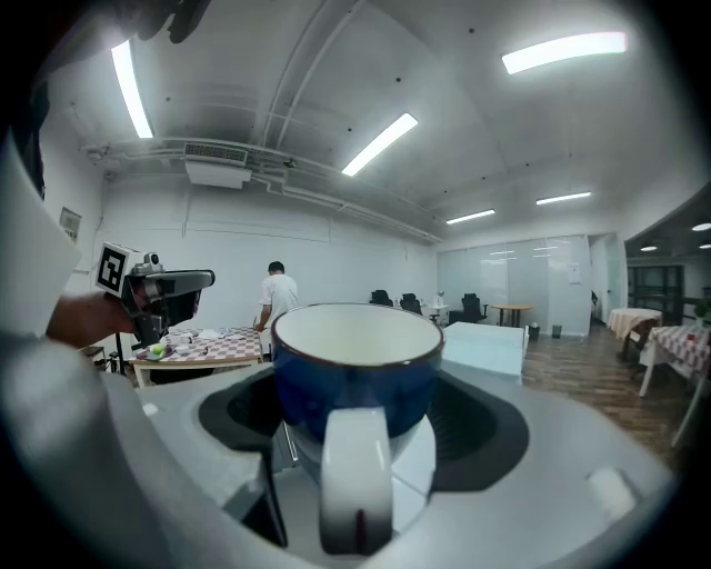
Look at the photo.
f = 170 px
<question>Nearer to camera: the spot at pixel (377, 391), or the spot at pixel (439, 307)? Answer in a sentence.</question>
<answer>The spot at pixel (377, 391) and the spot at pixel (439, 307) differ in depth, and the closer of them is the spot at pixel (377, 391).</answer>
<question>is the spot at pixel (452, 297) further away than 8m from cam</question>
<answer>No.</answer>
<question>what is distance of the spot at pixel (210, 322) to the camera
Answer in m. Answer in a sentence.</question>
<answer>The spot at pixel (210, 322) appears at a camera distance of 2.27m.</answer>
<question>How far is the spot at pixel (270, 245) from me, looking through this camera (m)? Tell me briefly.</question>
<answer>The spot at pixel (270, 245) is at a depth of 2.84m.</answer>
